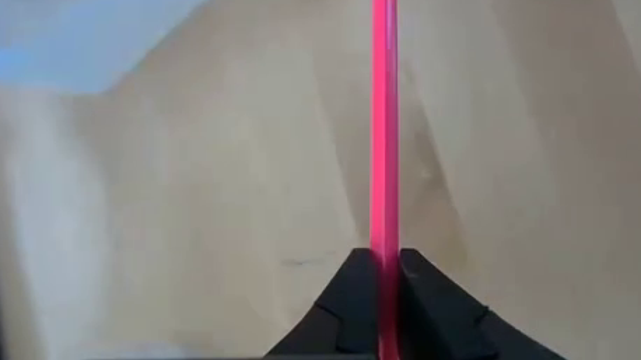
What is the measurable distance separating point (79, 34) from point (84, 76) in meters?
0.025

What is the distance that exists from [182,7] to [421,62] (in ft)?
0.448

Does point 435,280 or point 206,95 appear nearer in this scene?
point 435,280

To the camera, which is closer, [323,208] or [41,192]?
[323,208]

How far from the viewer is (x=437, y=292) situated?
0.079 meters

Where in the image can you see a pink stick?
[384, 104]

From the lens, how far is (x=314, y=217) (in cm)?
22.9

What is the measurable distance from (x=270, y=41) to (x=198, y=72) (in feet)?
0.150

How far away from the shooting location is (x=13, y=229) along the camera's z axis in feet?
0.958

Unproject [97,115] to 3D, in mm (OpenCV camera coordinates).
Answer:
(-132, -38, 278)

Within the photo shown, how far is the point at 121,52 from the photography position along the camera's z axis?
0.853 ft

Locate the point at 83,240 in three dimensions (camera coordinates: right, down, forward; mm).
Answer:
(-139, 36, 274)

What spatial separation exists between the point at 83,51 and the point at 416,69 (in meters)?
0.173

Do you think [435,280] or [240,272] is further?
[240,272]

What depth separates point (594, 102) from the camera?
19.1cm

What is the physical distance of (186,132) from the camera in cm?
25.7

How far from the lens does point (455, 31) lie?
0.700 feet

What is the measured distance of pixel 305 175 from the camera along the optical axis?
0.762 ft
